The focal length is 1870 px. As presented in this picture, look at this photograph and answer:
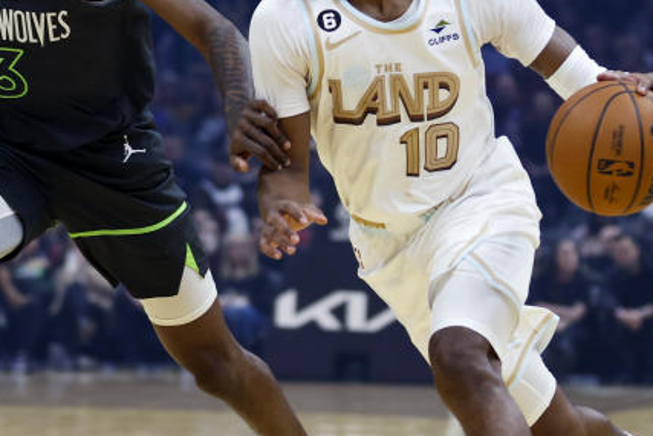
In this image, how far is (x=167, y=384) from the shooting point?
43.1 ft

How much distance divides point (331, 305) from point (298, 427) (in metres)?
8.40

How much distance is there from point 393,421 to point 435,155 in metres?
6.30

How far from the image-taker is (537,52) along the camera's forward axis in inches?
180

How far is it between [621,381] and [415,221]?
30.6 feet

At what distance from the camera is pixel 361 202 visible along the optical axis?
14.9 feet

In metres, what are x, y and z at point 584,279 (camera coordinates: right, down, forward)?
(1.85, 0.44, 13.56)

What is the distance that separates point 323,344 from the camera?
1351 cm

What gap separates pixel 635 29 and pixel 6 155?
46.6ft

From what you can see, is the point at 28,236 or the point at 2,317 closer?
the point at 28,236

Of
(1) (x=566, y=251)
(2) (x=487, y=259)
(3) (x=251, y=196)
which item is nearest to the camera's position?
(2) (x=487, y=259)

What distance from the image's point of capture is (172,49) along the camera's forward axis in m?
18.5

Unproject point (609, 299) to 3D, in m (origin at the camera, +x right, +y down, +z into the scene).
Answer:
(2.01, 0.58, 13.45)

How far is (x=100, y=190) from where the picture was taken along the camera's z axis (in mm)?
4731

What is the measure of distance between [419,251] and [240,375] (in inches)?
28.0

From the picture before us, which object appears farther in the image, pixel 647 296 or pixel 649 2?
pixel 649 2

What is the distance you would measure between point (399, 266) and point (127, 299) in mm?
9508

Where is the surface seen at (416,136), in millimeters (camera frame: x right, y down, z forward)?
(213, -192, 4448)

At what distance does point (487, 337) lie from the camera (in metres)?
4.20

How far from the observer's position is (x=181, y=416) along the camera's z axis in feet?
35.0

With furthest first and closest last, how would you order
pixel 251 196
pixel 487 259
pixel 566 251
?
1. pixel 251 196
2. pixel 566 251
3. pixel 487 259

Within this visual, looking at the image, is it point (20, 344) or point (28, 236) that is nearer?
point (28, 236)

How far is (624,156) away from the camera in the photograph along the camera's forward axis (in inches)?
175
